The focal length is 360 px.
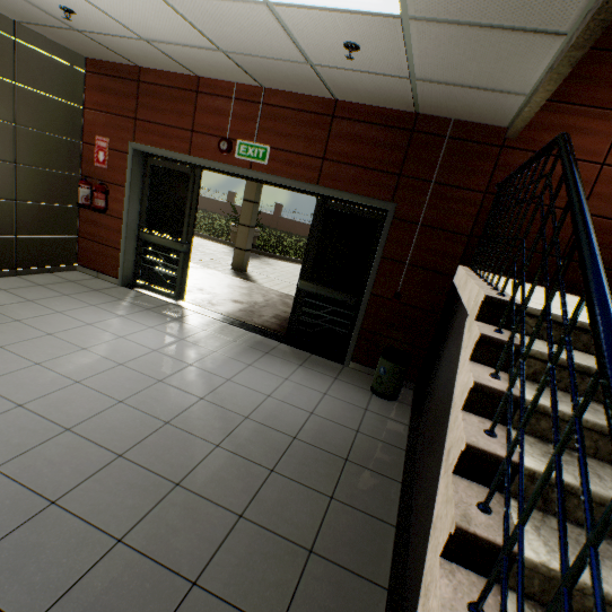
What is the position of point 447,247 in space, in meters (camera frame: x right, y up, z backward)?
(1.73, 0.70, -4.42)

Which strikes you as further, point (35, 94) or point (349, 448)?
point (35, 94)

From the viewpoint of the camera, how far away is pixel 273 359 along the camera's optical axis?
477 cm

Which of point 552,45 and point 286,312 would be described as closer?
point 552,45

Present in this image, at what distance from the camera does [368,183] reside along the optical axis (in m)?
4.59

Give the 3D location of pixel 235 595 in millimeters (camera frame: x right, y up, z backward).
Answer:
(-372, -1533, -1861)

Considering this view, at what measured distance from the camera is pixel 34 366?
342 centimetres

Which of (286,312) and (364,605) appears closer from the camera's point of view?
(364,605)

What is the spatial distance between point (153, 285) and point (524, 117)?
5672 mm

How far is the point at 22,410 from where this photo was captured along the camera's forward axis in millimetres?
2826

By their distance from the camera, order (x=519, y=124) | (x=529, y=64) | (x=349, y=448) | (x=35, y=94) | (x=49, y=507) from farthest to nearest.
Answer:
(x=35, y=94), (x=519, y=124), (x=349, y=448), (x=529, y=64), (x=49, y=507)

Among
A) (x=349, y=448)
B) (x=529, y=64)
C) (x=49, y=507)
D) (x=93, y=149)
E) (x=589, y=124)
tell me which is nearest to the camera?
(x=49, y=507)

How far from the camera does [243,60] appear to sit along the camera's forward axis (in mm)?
3987

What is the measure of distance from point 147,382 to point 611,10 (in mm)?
4161

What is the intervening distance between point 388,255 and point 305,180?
4.89ft

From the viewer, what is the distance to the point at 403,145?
4.38m

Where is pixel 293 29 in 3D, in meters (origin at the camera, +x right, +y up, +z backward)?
(-0.10, 2.22, -3.00)

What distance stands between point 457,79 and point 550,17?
3.65 ft

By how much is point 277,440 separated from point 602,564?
2344mm

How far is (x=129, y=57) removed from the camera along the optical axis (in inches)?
196

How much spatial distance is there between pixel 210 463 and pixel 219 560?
0.79 metres

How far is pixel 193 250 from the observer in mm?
13940

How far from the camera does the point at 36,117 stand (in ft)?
17.1
